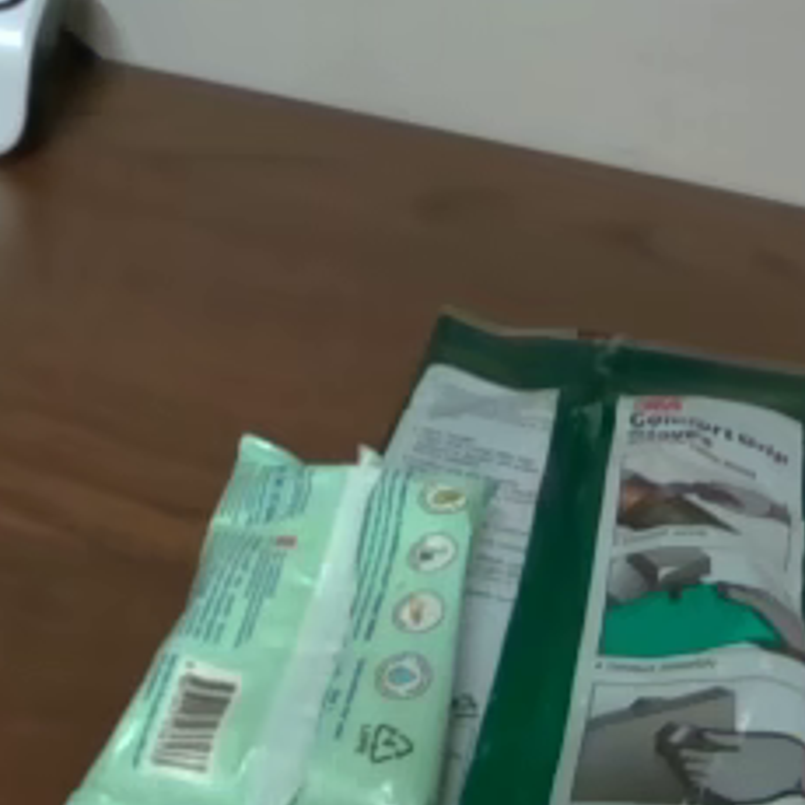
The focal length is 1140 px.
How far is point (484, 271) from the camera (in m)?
0.50
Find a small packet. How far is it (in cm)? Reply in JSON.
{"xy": [264, 771], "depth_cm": 24.6}
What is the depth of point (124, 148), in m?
0.55
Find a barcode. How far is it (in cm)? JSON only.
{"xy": [201, 708], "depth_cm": 26.1}
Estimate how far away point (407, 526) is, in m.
0.30
